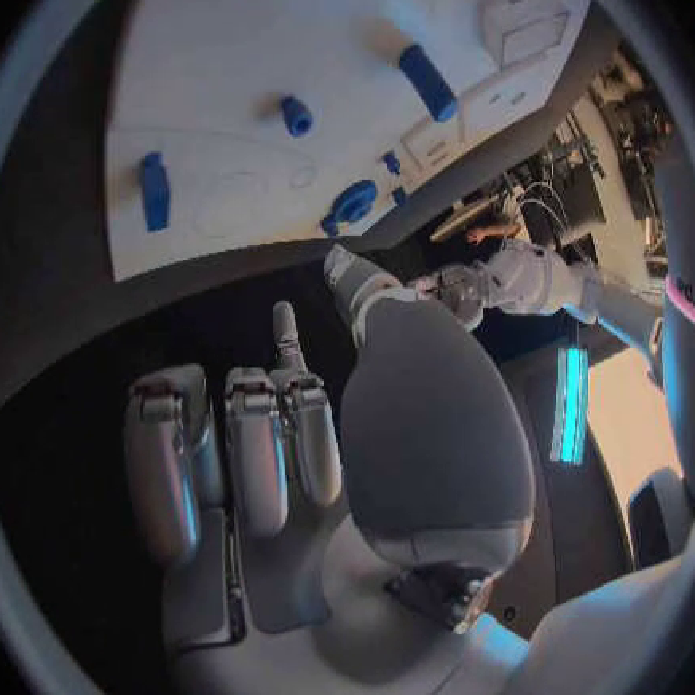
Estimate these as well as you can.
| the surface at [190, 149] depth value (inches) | 2.9 |
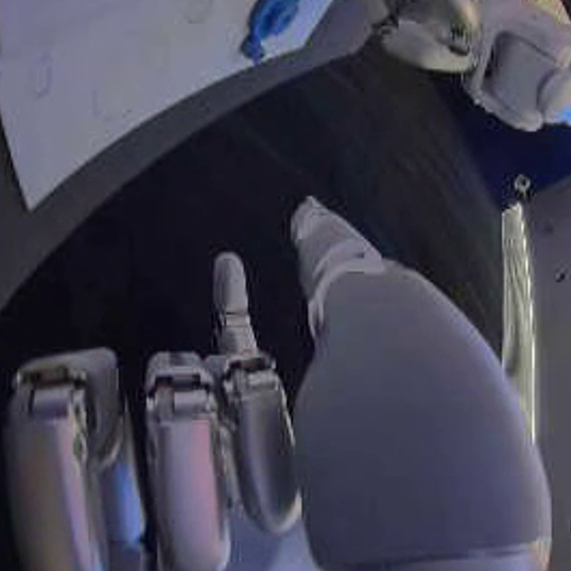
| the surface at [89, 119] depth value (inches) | 6.5 |
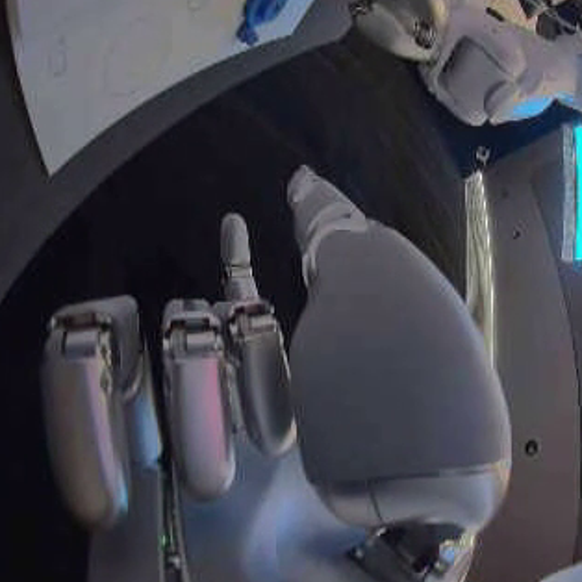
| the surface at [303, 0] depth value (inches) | 10.3 |
